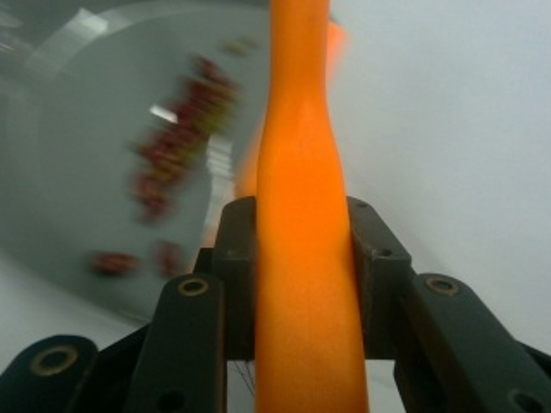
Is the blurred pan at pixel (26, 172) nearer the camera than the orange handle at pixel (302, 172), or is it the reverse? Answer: orange handle
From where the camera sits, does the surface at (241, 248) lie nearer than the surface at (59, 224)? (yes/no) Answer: Yes.
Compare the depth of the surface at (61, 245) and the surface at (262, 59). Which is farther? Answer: surface at (262, 59)
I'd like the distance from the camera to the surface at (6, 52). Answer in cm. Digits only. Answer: 19.6
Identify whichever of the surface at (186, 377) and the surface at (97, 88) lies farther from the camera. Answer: surface at (97, 88)
